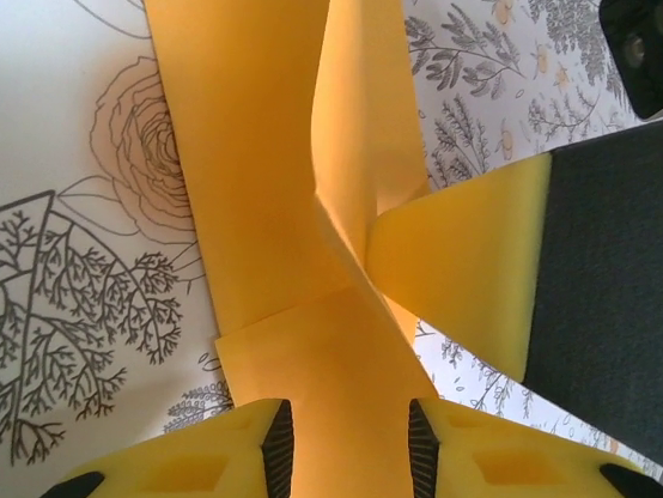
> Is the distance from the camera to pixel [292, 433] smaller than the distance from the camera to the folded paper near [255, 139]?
Yes.
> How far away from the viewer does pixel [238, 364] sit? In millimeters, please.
112 millimeters.
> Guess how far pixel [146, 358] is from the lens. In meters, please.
0.098 meters.
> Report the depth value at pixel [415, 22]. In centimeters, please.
16.7 centimeters.
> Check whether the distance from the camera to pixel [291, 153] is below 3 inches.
No.
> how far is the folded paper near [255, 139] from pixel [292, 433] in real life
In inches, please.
2.7 inches.
